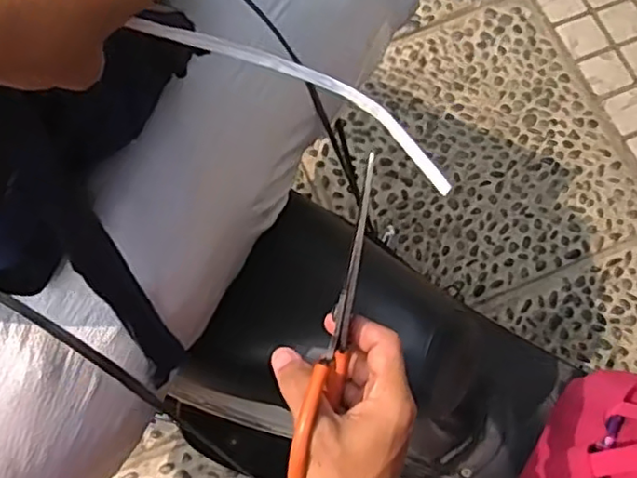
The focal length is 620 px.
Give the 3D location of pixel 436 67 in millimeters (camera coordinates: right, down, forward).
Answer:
(337, -482, 1779)

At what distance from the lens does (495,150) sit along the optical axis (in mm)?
1656

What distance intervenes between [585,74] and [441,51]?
1.370 feet

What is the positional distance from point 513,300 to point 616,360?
0.927 ft

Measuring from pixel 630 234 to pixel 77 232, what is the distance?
1.45 meters

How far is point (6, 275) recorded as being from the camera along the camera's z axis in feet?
1.46

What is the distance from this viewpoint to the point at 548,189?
62.79 inches

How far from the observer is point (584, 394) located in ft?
2.83

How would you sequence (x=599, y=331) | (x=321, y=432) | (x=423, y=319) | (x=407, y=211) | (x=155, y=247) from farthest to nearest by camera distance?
(x=407, y=211), (x=599, y=331), (x=423, y=319), (x=155, y=247), (x=321, y=432)

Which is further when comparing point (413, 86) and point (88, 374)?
point (413, 86)

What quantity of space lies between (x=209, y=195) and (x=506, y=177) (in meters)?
1.22

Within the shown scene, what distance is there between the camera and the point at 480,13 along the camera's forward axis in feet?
6.08

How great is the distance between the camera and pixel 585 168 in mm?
1611

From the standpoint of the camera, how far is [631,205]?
5.133ft

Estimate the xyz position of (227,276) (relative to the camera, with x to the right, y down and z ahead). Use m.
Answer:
(-0.090, 0.040, 0.650)

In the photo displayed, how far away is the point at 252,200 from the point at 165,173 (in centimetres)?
12.2

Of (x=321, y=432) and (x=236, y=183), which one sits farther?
(x=236, y=183)

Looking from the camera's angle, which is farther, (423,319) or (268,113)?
(423,319)

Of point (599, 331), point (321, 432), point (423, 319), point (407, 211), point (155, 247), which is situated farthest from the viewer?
point (407, 211)

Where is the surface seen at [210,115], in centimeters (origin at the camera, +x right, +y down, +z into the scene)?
(-8.6, -10.0, 54.1)

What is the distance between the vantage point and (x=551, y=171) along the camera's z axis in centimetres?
161.7

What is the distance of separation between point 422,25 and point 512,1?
0.29 metres

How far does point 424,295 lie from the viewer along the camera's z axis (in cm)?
69.5
